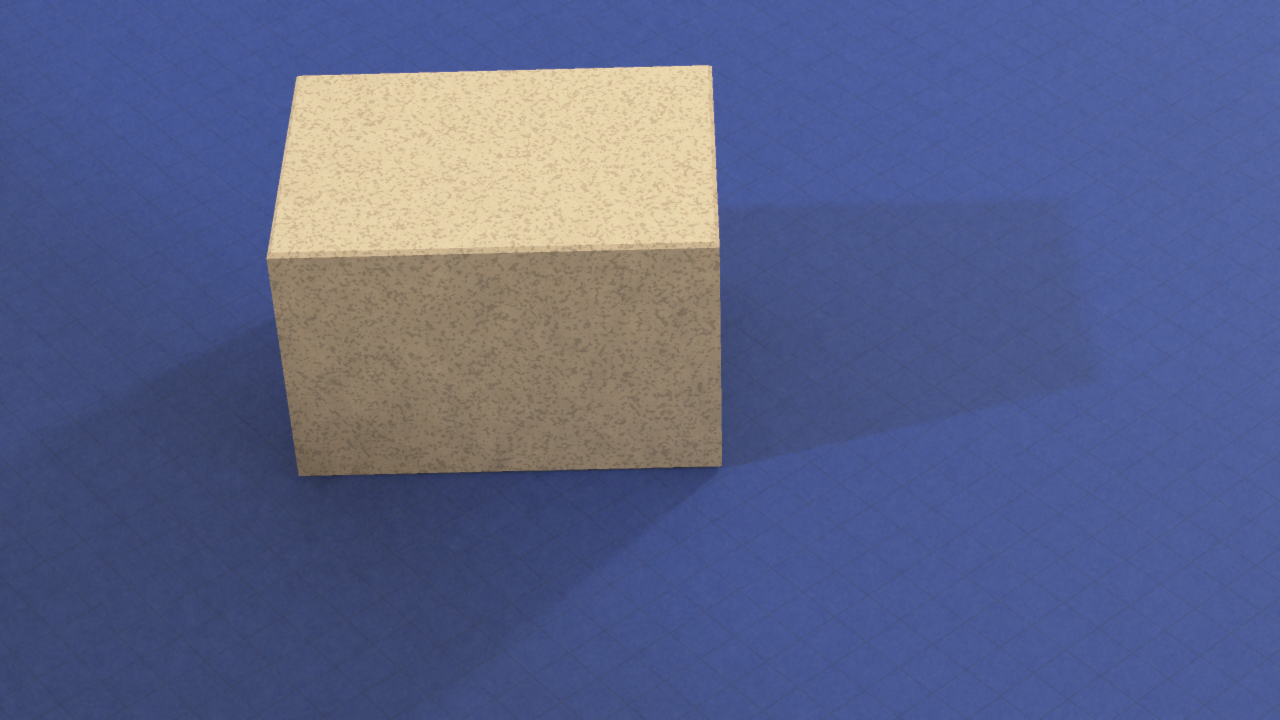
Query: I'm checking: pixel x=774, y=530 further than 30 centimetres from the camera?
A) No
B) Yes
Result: B)
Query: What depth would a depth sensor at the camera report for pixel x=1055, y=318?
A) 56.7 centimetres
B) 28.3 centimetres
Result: A)
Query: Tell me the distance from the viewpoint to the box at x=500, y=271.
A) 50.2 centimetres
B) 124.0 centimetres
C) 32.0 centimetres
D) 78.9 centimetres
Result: A)
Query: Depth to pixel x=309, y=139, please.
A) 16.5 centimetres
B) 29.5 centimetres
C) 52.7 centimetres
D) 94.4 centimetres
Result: C)
